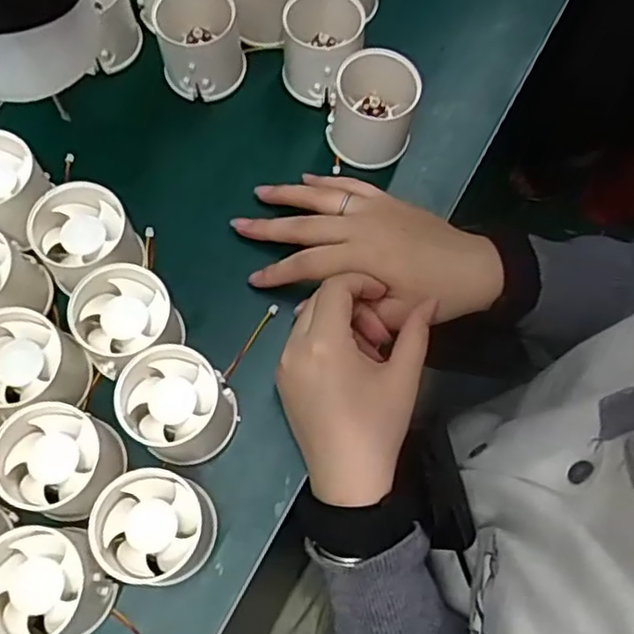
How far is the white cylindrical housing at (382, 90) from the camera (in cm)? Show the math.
Endpoints: (373, 47), (373, 169)
True size ≈ 7.9 cm
Size in the image = 169 − 47 = 122 px
Focal length ≈ 660 px
Depth = focal length × true size ÷ size in the image = 660 × 7.9 ÷ 122 = 42.7 cm
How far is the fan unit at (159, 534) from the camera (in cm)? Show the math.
Endpoints: (87, 528), (217, 528)
True size ≈ 6.5 cm
Size in the image = 217 − 87 = 130 px
Depth = focal length × true size ÷ size in the image = 660 × 6.5 ÷ 130 = 33.0 cm
